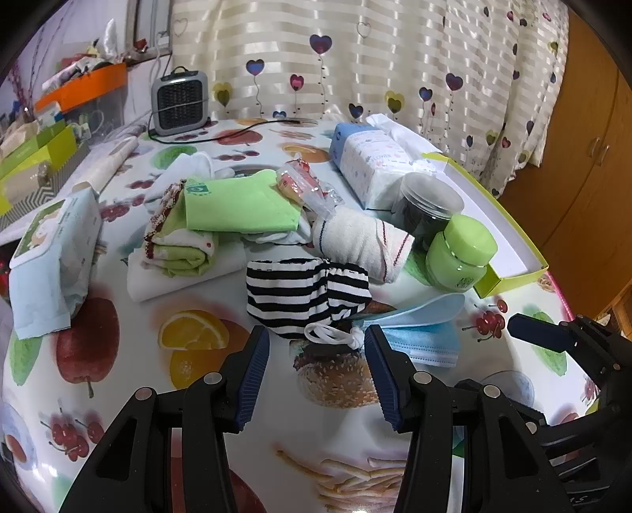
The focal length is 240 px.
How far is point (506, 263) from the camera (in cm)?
25.4
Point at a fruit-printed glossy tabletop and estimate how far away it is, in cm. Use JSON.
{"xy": [119, 379], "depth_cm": 11.6}
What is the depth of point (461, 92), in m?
0.554
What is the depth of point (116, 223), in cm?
20.8
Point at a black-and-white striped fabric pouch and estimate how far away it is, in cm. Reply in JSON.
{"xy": [306, 292], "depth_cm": 15.4}
